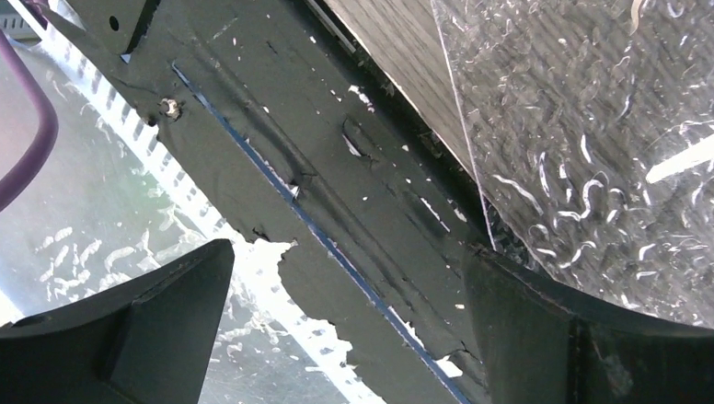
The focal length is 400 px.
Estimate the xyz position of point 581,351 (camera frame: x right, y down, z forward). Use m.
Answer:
(0.041, 0.028, 0.073)

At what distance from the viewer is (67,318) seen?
0.246 feet

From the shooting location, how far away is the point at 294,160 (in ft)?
0.567

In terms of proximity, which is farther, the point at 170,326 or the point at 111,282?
the point at 111,282

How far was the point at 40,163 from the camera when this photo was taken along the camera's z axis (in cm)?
15.2

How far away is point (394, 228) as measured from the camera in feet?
0.541

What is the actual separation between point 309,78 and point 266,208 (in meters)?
0.066

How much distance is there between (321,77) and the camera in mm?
151

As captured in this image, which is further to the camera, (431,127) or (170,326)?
(431,127)

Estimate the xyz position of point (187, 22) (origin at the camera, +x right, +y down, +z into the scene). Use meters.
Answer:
(-0.072, -0.076, 0.167)

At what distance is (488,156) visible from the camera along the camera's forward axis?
0.137 meters

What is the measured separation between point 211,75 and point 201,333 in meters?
0.110

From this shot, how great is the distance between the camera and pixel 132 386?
8.3 centimetres

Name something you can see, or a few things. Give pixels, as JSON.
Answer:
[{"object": "clear textured oval plate", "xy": [610, 114]}]

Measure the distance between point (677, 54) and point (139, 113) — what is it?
0.217 meters

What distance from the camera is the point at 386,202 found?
0.529ft

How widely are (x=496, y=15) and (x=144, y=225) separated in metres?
0.221

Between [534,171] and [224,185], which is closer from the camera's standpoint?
[534,171]
